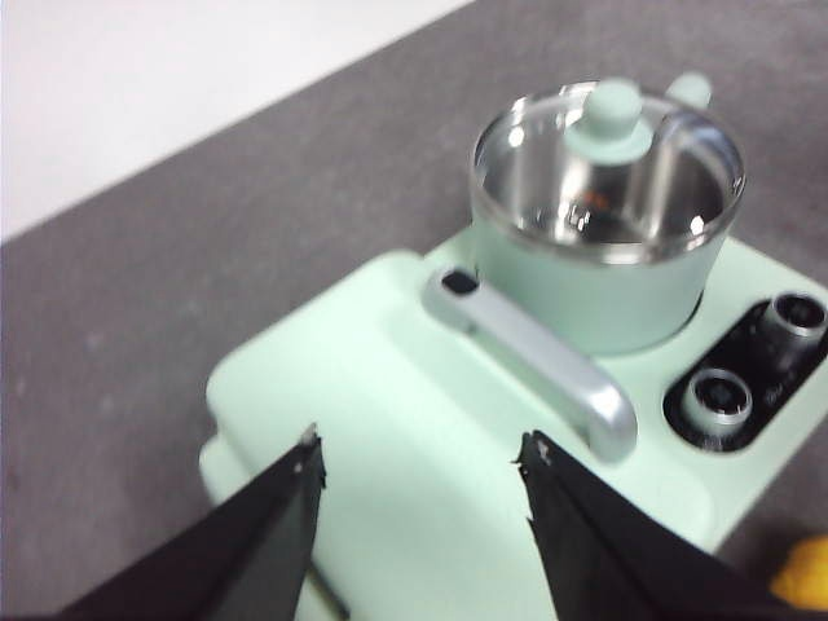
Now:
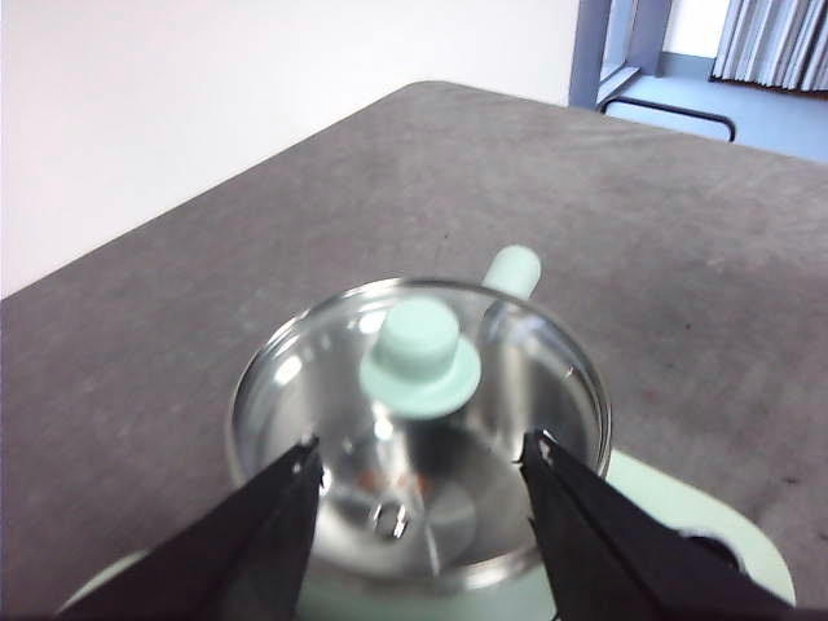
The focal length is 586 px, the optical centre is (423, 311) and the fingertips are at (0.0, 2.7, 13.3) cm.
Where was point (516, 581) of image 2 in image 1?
[647, 267]
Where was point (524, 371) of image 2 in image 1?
[673, 170]
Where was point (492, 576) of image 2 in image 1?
[631, 258]
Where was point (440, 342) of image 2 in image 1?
[628, 110]
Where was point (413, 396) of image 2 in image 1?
[601, 150]
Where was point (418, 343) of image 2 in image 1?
[613, 109]
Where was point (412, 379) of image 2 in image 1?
[603, 138]
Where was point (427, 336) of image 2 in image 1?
[620, 105]
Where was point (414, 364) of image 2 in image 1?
[607, 124]
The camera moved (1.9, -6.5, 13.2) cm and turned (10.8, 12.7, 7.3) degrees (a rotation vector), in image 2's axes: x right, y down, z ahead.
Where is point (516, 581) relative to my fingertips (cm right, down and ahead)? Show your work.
Same point in image 1: (647, 267)
Lens distortion: small
With the camera's turn undone = (647, 267) rotated by (-10.8, -12.7, -7.3) degrees = (508, 359)
Shift in y = 359 − 581 = -222 px
Pixels from centre = 359 − 311 = 48 px
Depth = (focal length × move down − pixels from centre × move ahead) ÷ shift = (586 × (-6.5) − 48 × 13.2) ÷ (-222) = (-3809 − 633.6) ÷ (-222) = -4442.6 ÷ (-222) = 20.0 cm
Right of the camera = (x − centre x) × depth ÷ focal length = (516 − 423) × 20.0 ÷ 586 = 3.2 cm
Down from the camera = (y − centre y) × depth ÷ focal length = (581 − 311) × 20.0 ÷ 586 = 9.2 cm
Offset = (right, down, depth) − fingertips = (3.2, 9.2, 20.0) − (0.0, 2.7, 13.3) = (3.2, 6.5, 6.7) cm
Would the fingertips close on that exact spot? no
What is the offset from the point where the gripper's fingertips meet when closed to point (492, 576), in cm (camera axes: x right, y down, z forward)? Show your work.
Same point in image 1: (631, 258)
Lens distortion: small
With the camera's turn undone = (631, 258) rotated by (-10.8, -12.7, -7.3) degrees = (492, 352)
Shift in y = 352 − 576 = -224 px
Pixels from centre = 352 − 311 = 41 px
Depth = (focal length × move down − pixels from centre × move ahead) ÷ shift = (586 × (-6.5) − 41 × 13.2) ÷ (-224) = (-3809 − 541.2) ÷ (-224) = -4350.2 ÷ (-224) = 19.4 cm
Right of the camera = (x − centre x) × depth ÷ focal length = (492 − 423) × 19.4 ÷ 586 = 2.3 cm
Down from the camera = (y − centre y) × depth ÷ focal length = (576 − 311) × 19.4 ÷ 586 = 8.8 cm
Offset = (right, down, depth) − fingertips = (2.3, 8.8, 19.4) − (0.0, 2.7, 13.3) = (2.3, 6.1, 6.1) cm
Would the fingertips close on that exact spot? no
